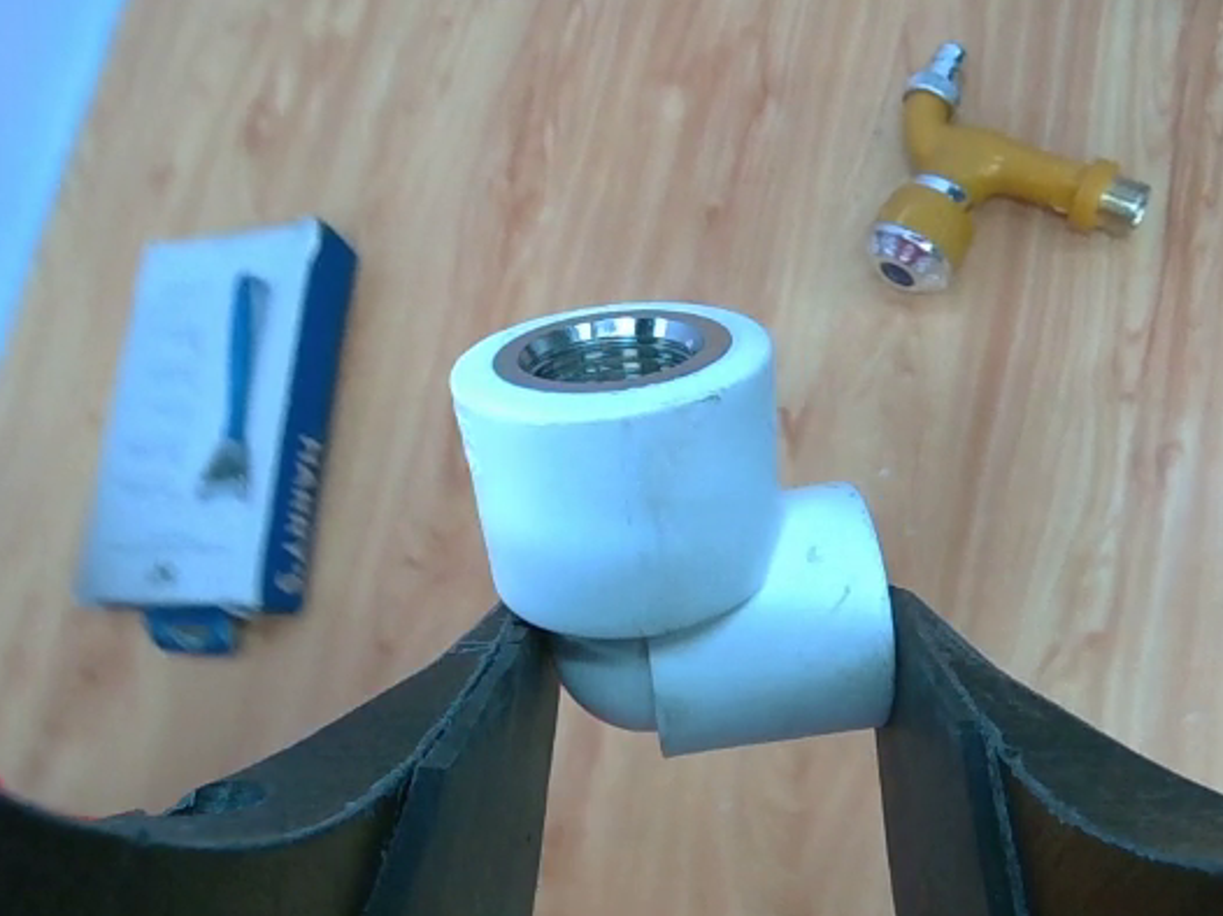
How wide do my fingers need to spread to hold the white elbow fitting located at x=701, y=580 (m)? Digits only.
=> 0.046
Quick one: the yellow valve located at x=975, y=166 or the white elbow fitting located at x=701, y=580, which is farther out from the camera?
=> yellow valve
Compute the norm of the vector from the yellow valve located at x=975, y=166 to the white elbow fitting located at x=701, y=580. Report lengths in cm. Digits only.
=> 32.4
